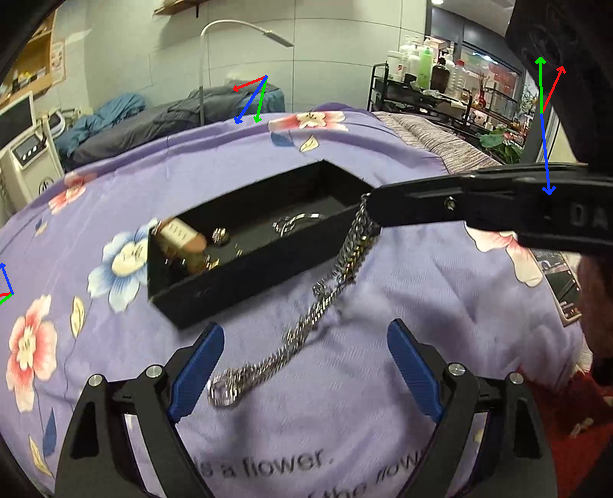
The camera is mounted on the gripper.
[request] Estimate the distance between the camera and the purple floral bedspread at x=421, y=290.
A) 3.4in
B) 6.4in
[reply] B) 6.4in
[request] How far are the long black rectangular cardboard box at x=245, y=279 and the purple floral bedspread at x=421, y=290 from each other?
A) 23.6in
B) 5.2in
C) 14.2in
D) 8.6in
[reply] B) 5.2in
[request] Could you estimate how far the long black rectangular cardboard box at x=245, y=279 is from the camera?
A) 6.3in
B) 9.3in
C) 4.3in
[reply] A) 6.3in
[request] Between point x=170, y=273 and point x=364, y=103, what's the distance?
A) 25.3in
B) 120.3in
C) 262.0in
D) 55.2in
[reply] D) 55.2in
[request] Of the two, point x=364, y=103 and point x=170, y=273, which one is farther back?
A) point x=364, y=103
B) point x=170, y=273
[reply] A) point x=364, y=103
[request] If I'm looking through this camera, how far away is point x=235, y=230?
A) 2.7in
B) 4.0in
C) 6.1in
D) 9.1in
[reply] D) 9.1in
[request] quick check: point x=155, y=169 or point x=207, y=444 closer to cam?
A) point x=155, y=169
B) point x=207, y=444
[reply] B) point x=207, y=444
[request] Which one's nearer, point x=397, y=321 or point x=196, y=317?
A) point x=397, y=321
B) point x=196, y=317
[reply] A) point x=397, y=321
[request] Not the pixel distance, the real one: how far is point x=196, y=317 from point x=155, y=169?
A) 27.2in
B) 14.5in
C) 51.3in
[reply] B) 14.5in
